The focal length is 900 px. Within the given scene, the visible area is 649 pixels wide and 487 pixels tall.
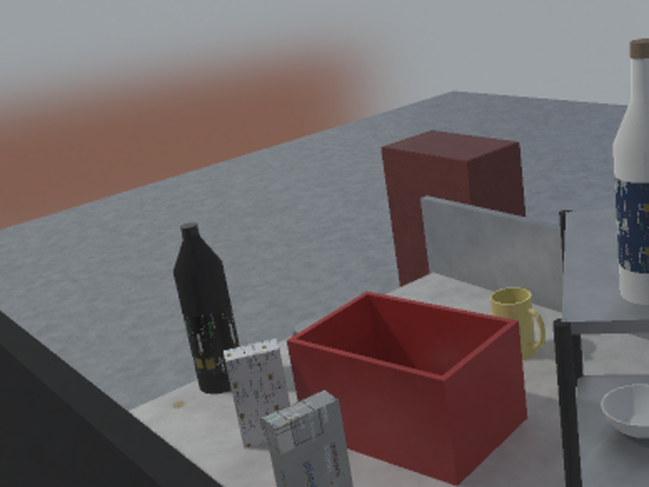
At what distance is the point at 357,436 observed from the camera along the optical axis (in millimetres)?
1381

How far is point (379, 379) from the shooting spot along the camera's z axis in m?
1.302

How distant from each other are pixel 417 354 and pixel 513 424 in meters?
0.209

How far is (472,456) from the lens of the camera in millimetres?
1295

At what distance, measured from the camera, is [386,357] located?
1.560 m

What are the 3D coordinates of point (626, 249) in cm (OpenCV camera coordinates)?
(35.1, 0.7, 103.1)

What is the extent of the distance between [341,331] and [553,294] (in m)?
0.483

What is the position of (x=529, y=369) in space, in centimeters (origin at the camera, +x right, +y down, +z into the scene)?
(35.5, 21.8, 154.8)

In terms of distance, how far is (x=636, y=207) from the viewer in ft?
3.283

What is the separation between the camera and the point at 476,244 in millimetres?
1874

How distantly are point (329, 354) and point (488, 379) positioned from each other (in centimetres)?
23.9

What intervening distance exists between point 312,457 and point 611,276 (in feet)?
1.490

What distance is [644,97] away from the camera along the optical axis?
0.973 m

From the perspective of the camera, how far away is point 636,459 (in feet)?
4.047

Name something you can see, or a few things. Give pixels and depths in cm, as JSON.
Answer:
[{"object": "box", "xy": [256, 387], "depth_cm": 143.2}, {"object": "bowl", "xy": [643, 409], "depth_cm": 132.9}]
